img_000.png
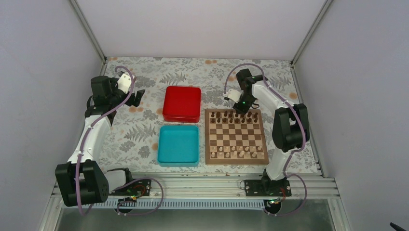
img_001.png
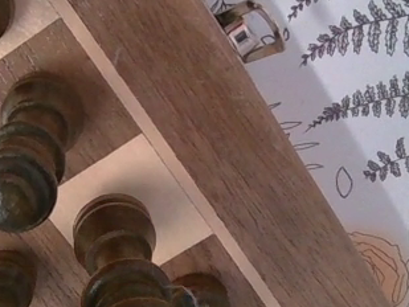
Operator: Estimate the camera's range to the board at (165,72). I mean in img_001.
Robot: 0.122 metres
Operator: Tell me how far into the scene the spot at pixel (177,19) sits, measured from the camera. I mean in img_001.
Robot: 0.118 metres
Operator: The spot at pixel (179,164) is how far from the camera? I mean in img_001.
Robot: 0.130 metres
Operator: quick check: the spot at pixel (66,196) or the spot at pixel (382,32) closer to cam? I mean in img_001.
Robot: The spot at pixel (66,196)
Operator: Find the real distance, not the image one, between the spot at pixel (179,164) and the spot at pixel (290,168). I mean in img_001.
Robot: 0.026 metres
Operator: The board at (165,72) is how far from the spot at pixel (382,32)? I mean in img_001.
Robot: 0.063 metres
